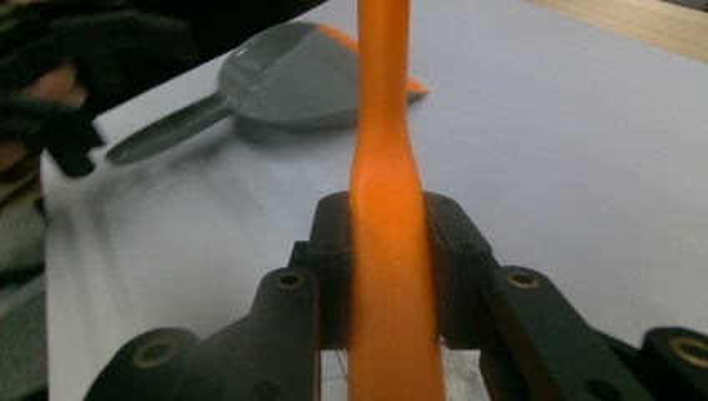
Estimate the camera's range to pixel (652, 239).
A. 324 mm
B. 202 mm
B.
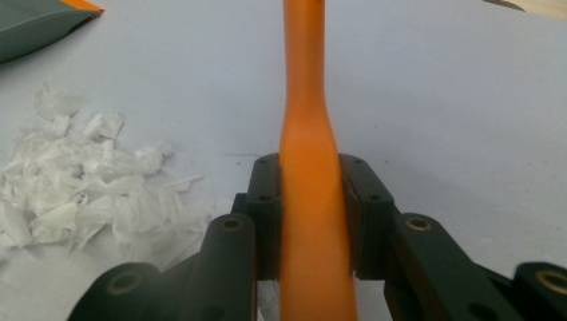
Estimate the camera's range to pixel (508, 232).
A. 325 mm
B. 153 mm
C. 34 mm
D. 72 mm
B.
